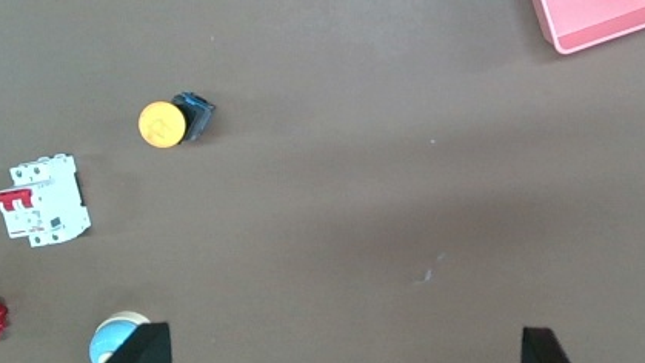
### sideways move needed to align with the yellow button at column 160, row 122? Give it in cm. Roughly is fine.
left by 18 centimetres

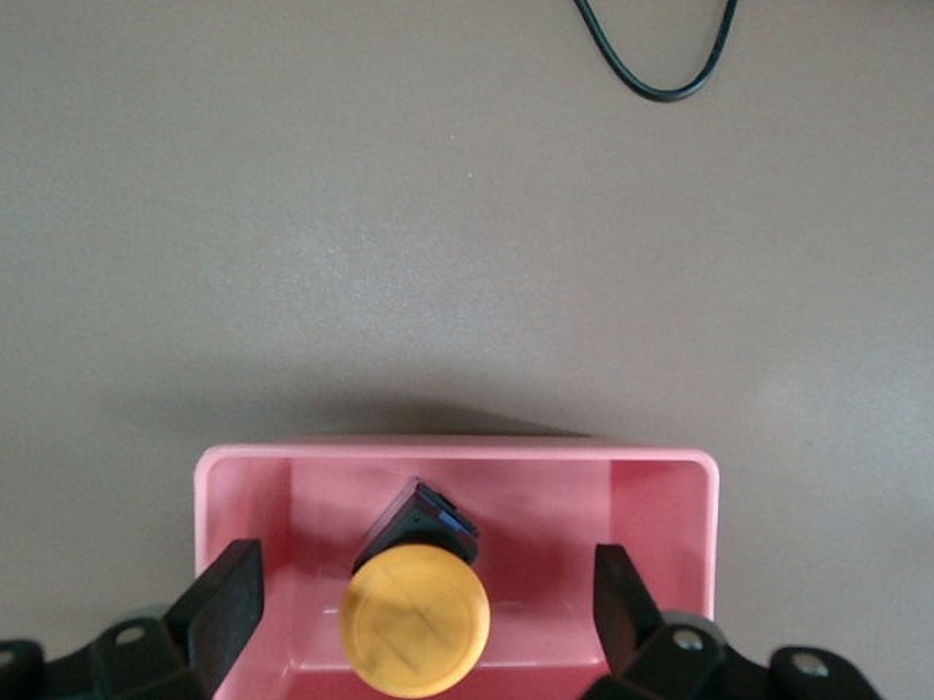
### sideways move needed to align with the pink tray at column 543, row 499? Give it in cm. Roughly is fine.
right by 4 centimetres

